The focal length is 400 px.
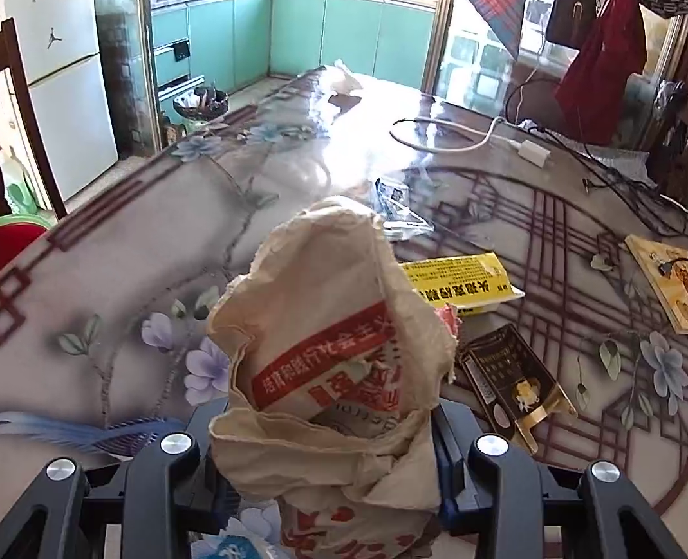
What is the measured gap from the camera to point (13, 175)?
1261mm

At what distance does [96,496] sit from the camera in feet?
0.20

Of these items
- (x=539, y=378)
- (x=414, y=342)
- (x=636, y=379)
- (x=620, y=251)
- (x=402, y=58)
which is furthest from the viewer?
(x=402, y=58)

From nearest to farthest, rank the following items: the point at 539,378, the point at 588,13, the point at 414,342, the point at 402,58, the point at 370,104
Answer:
1. the point at 414,342
2. the point at 539,378
3. the point at 370,104
4. the point at 588,13
5. the point at 402,58

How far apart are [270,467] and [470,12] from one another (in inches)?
46.46

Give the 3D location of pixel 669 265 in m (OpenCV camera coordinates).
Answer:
(0.401, -0.016, 0.366)

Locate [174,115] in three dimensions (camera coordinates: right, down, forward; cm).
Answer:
(-85.4, -82.8, 174.6)

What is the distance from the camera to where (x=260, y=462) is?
74mm

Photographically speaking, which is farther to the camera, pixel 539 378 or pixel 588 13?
pixel 588 13

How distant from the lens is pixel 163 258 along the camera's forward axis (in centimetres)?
30.9

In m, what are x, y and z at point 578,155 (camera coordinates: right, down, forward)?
(0.403, -0.210, 0.569)

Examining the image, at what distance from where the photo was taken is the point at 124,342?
0.25 m

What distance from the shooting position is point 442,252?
0.35 m

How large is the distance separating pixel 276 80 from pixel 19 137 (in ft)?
6.43

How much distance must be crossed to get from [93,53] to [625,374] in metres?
2.00

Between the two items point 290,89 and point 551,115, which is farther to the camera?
point 551,115

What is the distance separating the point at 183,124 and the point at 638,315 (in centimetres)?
197.4

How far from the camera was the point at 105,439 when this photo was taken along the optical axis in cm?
19.9

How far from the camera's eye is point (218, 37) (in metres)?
2.02

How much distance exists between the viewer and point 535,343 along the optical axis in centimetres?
28.9

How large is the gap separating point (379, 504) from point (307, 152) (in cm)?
43.0

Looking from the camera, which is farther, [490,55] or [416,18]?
[416,18]
